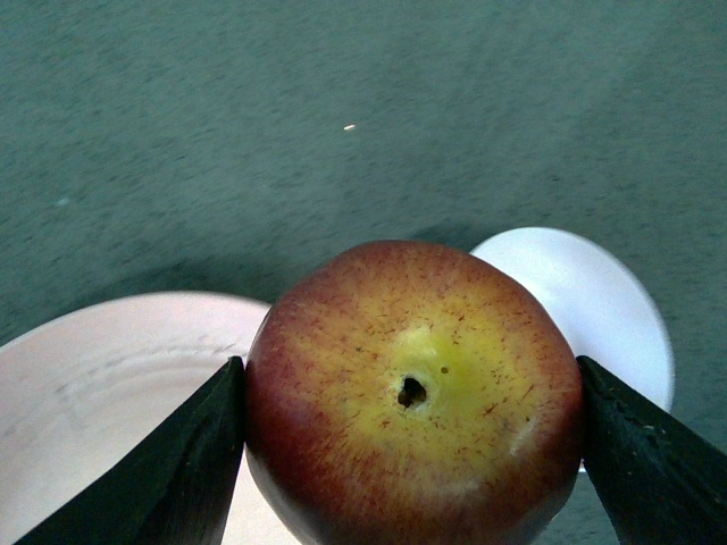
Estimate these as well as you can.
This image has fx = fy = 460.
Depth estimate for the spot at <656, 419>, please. ~79 millimetres
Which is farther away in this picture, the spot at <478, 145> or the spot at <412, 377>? The spot at <478, 145>
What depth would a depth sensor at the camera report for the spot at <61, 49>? ~273 millimetres
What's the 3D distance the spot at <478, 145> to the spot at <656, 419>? ~261 millimetres
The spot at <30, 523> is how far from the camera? ~181 millimetres
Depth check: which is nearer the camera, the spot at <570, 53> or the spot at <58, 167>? The spot at <58, 167>
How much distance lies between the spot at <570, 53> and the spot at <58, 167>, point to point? ~382 millimetres
